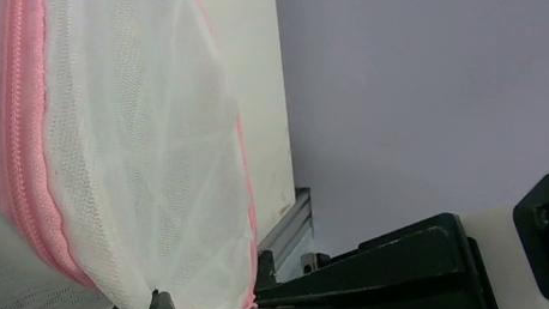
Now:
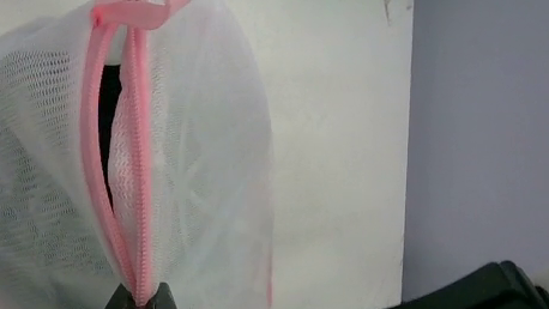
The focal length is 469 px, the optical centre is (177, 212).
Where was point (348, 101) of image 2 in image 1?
[211, 4]
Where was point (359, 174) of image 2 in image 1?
[234, 76]
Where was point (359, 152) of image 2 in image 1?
[231, 55]
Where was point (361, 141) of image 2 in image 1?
[232, 43]
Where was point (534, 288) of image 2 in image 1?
moved
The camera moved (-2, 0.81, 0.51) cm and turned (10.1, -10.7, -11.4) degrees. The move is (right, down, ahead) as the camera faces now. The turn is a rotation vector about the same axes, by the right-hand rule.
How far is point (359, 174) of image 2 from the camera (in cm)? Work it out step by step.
Match in image 1: (234, 76)
Lens distortion: small
Corrected for the turn = (234, 76) rotated by (-10.1, 10.7, 11.4) degrees = (341, 180)
Disparity in x = 341 - 359 = -18 px
Pixels from centre = 341 - 177 = 164 px
Depth = (focal length · move right - pixels from centre · move ahead) / disparity = (469 · (-2) - 164 · 0.51) / (-18) = (-938 - 83.64) / (-18) = -1021.64 / (-18) = 56.8 cm
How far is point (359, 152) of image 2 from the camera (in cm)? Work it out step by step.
Match in image 1: (231, 55)
Lens distortion: small
Corrected for the turn = (231, 55) rotated by (-10.1, 10.7, 11.4) degrees = (341, 160)
Disparity in x = 341 - 359 = -18 px
Pixels from centre = 341 - 177 = 164 px
Depth = (focal length · move right - pixels from centre · move ahead) / disparity = (469 · (-2) - 164 · 0.51) / (-18) = (-938 - 83.64) / (-18) = -1021.64 / (-18) = 56.8 cm
